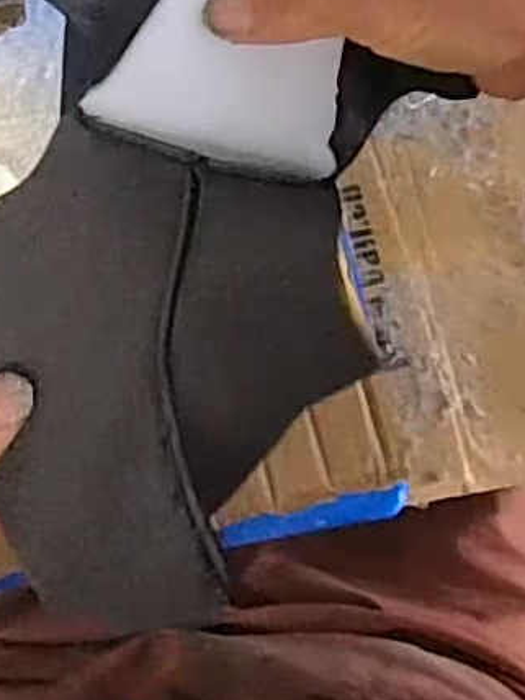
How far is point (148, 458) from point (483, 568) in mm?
288

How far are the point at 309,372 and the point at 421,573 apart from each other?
0.747 ft

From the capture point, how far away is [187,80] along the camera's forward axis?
32.9 cm

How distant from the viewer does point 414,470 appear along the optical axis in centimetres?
50.1

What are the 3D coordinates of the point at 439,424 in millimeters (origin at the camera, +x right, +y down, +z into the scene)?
(89, 36, 507)

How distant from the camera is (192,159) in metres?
0.338

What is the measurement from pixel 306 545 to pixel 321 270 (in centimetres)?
27.3

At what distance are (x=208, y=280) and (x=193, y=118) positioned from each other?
6.0cm

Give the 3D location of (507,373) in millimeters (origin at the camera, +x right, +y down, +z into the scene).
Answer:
(126, 10, 518)

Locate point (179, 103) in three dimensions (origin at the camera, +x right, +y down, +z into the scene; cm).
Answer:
(-3.0, -9.0, 33.2)

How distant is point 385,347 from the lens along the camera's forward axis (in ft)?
1.663

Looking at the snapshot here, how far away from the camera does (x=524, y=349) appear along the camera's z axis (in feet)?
1.712

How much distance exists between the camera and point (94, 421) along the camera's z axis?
1.090 ft

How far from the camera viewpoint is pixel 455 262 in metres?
0.523

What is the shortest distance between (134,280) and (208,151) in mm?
57

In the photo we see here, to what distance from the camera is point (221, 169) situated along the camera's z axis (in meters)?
0.343

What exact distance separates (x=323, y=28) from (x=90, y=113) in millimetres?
88

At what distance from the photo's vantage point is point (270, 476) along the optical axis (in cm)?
48.6
